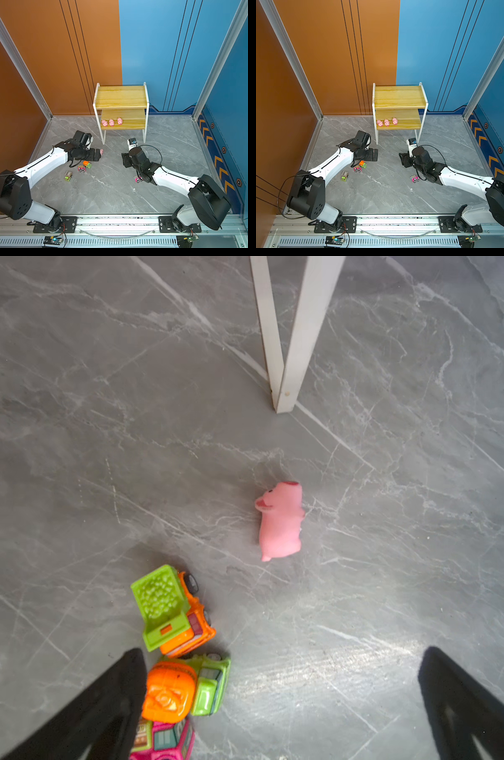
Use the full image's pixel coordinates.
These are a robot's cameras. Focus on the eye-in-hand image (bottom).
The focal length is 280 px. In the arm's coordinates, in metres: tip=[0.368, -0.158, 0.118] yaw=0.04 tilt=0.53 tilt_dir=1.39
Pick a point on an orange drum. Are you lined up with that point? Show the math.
Orange drum: pixel (185, 689)
Spot straight below the gripper: (263, 587)
Gap right in the picture ≈ -0.046 m
Gap up in the picture ≈ -0.044 m
Picture right, in the arm's axes = (cos(yaw), sin(yaw)) = (cos(0.04), sin(0.04)) = (0.999, 0.040)
Picture up, in the arm's axes = (-sin(yaw), cos(yaw)) = (-0.040, 0.999)
Move = gap right * picture right + gap up * picture up = -0.046 * (0.999, 0.040) + (-0.044) * (-0.040, 0.999) = (-0.044, -0.046) m
Goal = tip + move = (0.368, -0.158) + (-0.044, -0.046) = (0.324, -0.204) m
Distance to move = sqrt((-0.044)^2 + (-0.046)^2) = 0.064 m
Lined up (within 0.02 m)? 0.064 >= 0.02, so no
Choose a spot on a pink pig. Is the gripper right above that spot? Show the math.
Pink pig: pixel (281, 521)
Spot straight below the gripper: (263, 587)
Gap right in the picture ≈ 0.009 m
Gap up in the picture ≈ 0.044 m
Picture right, in the arm's axes = (cos(yaw), sin(yaw)) = (cos(0.04), sin(0.04)) = (0.999, 0.040)
Picture up, in the arm's axes = (-sin(yaw), cos(yaw)) = (-0.040, 0.999)
Move = gap right * picture right + gap up * picture up = 0.009 * (0.999, 0.040) + 0.044 * (-0.040, 0.999) = (0.007, 0.044) m
Goal = tip + move = (0.368, -0.158) + (0.007, 0.044) = (0.375, -0.114) m
Distance to move = sqrt(0.007^2 + 0.044^2) = 0.045 m
Lined up (within 0.02 m)? 0.045 >= 0.02, so no
